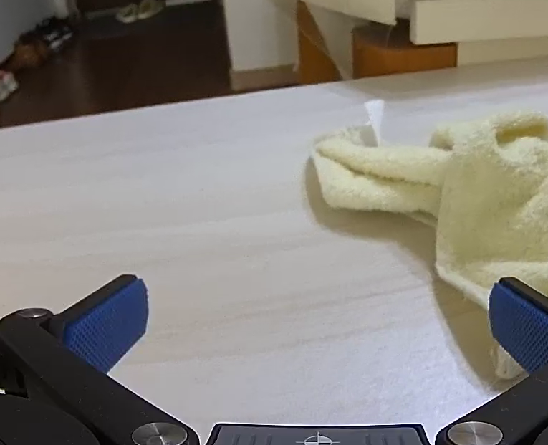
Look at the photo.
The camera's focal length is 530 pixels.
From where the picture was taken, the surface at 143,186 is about 34.2cm away.
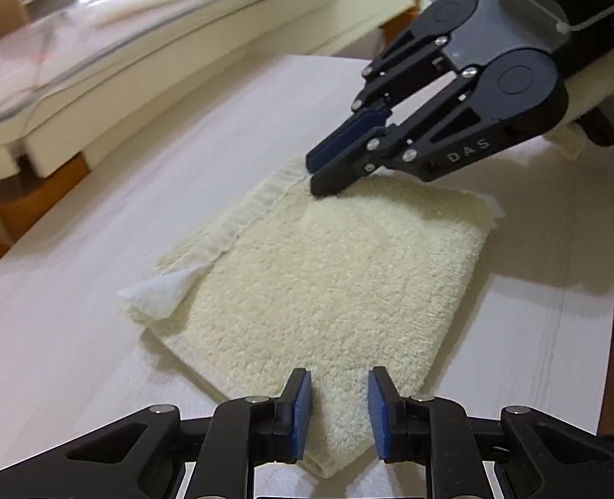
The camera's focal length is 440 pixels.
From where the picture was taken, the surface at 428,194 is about 22.3cm away.
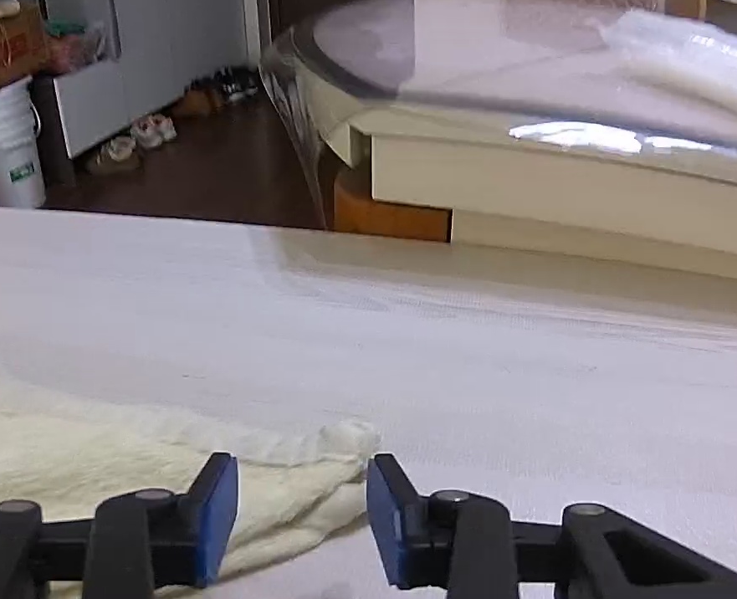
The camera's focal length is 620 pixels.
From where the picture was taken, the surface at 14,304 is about 31.8cm away.
